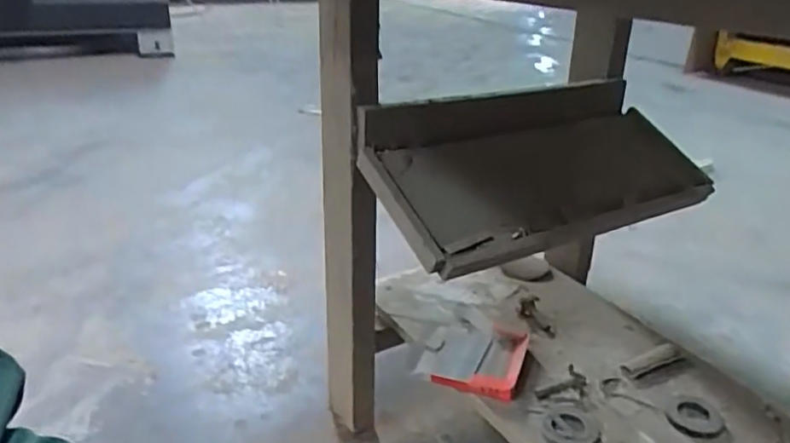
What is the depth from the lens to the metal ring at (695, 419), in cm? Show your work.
Edge pixels: (667, 403), (723, 431)
Real span parallel to the image plane: about 7.5 cm
Apparent span = sqrt((723 - 667)^2 + (431 - 403)^2) = 63 px
Focal length: about 610 px
Depth = focal length * real span / apparent span = 610 * 7.5 / 63 = 72.6 cm
